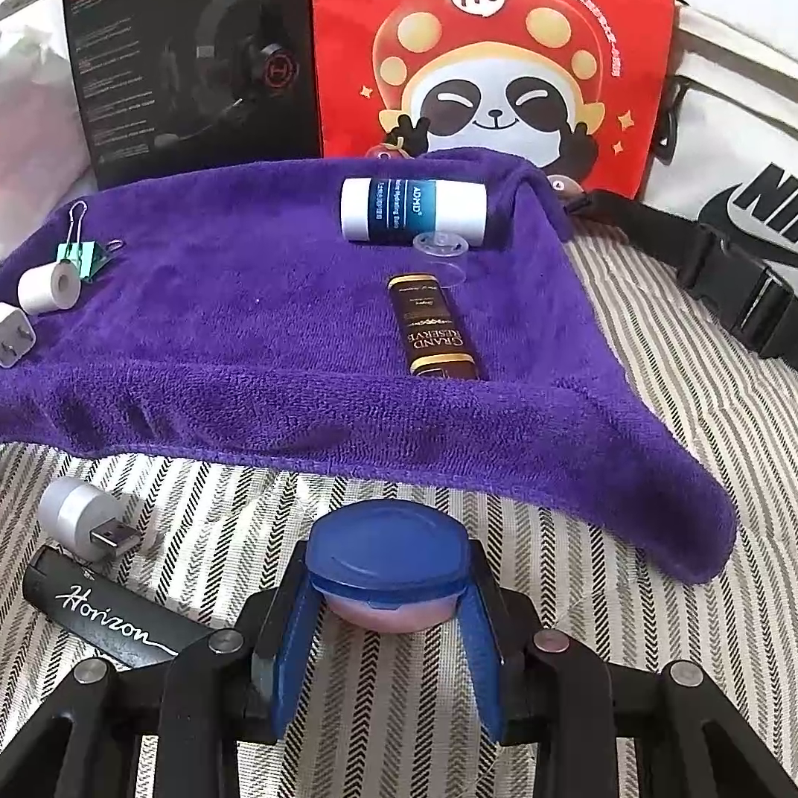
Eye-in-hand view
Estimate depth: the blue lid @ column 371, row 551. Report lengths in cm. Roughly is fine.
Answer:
10
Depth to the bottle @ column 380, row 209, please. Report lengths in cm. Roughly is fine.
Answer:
21
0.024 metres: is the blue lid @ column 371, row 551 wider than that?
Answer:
yes
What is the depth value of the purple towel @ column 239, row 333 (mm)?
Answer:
185
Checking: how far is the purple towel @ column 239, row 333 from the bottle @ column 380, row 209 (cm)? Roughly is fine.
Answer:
10
